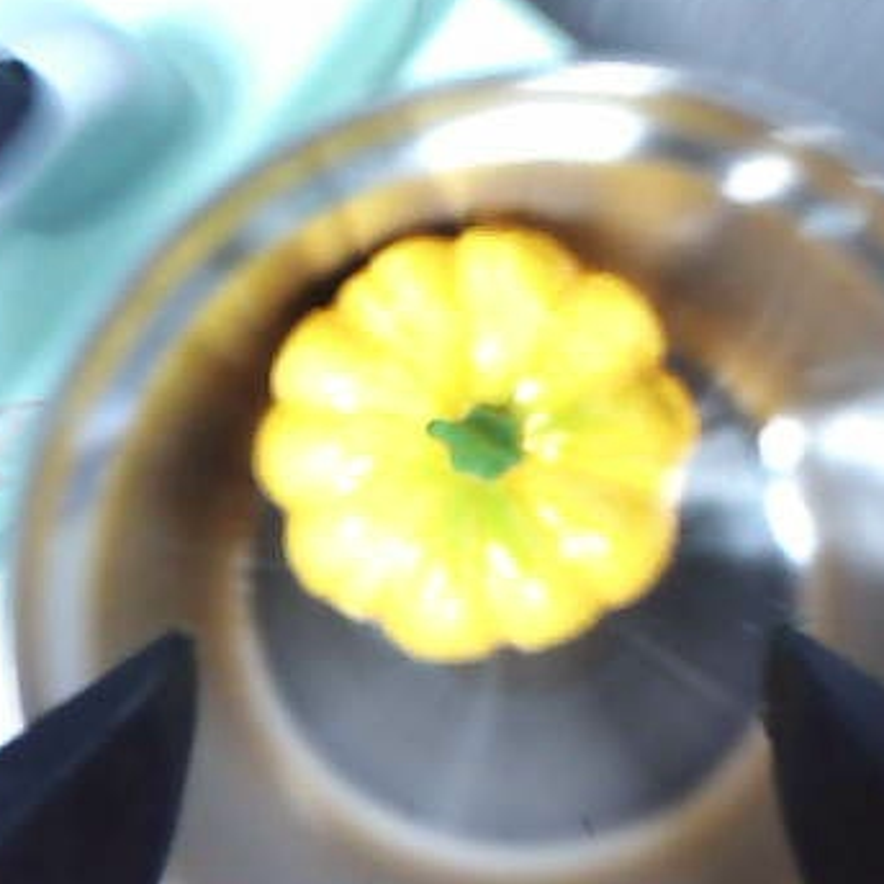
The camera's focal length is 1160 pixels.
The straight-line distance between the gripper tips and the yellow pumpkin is 69 mm.
